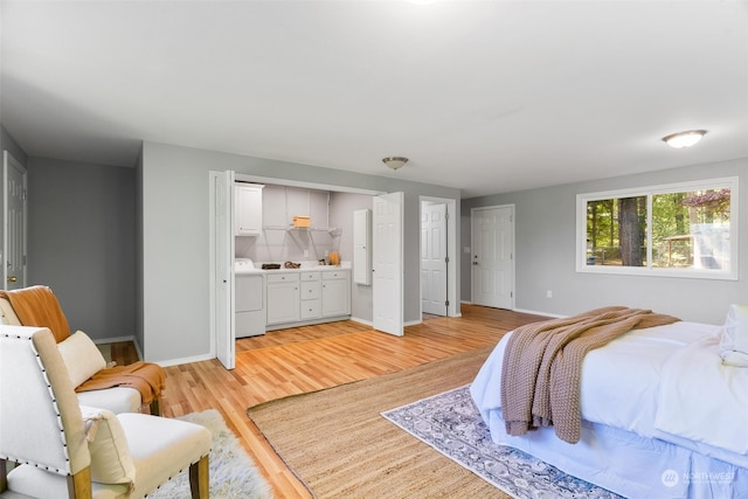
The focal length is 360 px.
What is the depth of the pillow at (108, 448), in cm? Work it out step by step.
Edges: (80, 405), (132, 490)
Real size ~ 34.8 cm
Size in pixels = sqrt((132 - 80)**2 + (490 - 405)**2) = 100 px
Depth = focal length * real size / size in pixels = 360 * 34.8 / 100 = 125.3 cm
